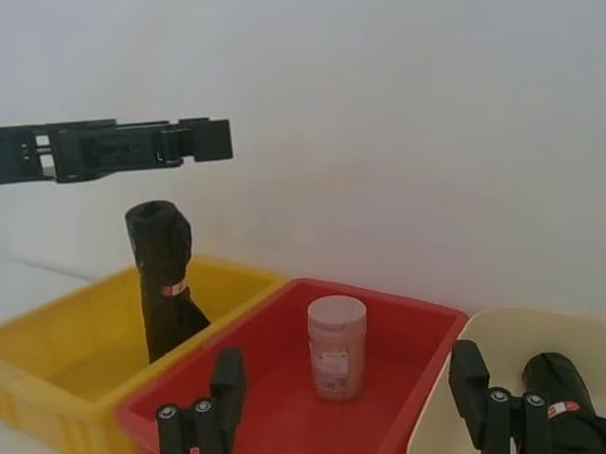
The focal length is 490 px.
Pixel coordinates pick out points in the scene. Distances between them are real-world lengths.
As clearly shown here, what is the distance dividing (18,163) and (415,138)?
30.1 centimetres

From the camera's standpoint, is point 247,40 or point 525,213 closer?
point 525,213

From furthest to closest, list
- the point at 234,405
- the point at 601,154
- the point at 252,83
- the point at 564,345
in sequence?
the point at 252,83
the point at 564,345
the point at 601,154
the point at 234,405

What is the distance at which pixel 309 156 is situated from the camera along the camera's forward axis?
1.607 feet

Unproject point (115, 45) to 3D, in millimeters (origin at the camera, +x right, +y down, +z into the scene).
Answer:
(-204, -198, 557)

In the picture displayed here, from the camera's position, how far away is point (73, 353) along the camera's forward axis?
49.6cm

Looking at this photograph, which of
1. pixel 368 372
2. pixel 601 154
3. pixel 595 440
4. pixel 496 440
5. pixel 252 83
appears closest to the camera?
pixel 496 440

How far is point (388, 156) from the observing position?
451 millimetres

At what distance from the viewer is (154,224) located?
42.3cm

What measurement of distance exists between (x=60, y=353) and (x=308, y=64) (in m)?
0.366

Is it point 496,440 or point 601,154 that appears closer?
point 496,440

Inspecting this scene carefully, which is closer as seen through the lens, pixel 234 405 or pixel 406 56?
pixel 234 405

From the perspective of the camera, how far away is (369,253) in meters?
0.492

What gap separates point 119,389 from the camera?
342mm

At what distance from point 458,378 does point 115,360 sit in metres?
0.425

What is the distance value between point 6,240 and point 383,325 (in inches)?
24.32

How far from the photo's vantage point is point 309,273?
1.746 ft

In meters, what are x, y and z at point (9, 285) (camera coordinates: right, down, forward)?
(-0.401, 0.081, 0.686)

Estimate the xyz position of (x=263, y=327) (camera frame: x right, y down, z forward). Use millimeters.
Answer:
(-36, 92, 452)

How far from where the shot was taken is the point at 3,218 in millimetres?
759

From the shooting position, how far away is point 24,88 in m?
0.649

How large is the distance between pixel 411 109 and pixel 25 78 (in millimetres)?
499

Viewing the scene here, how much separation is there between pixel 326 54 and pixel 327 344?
0.841 feet
